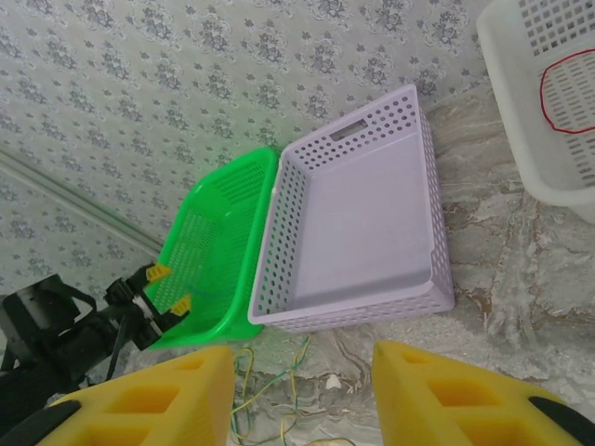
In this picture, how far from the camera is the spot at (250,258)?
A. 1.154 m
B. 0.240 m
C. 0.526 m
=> C
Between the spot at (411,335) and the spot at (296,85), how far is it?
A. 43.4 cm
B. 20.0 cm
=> A
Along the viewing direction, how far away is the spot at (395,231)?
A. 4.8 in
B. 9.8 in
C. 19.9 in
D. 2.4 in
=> C
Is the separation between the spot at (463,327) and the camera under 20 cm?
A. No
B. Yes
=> A
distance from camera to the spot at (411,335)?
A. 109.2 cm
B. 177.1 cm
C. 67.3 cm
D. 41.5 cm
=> D
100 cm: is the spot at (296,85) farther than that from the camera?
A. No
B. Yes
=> A
